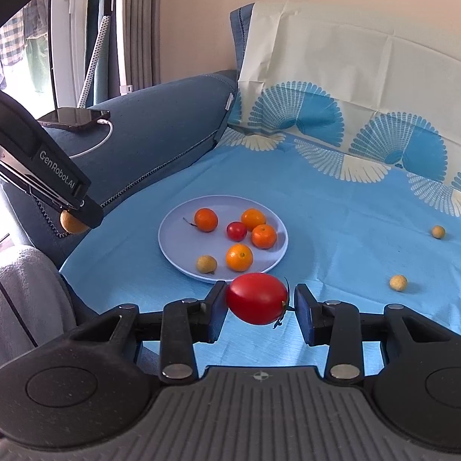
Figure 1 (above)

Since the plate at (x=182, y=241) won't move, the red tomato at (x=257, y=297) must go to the left in the image to meet it.
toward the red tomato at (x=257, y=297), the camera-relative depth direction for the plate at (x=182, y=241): closer
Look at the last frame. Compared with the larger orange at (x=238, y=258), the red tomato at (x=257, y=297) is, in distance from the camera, closer.
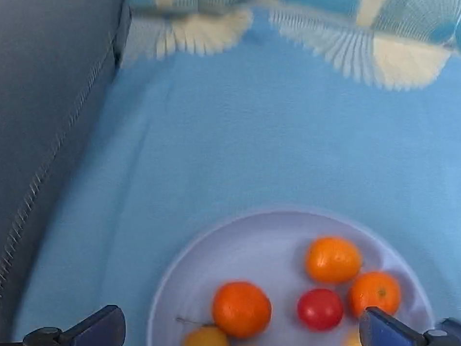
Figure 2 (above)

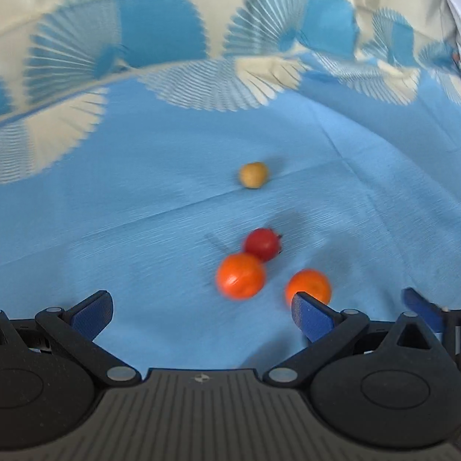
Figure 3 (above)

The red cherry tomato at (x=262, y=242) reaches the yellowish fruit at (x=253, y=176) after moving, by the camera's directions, 0 mm left, 60 mm up and 34 mm forward.
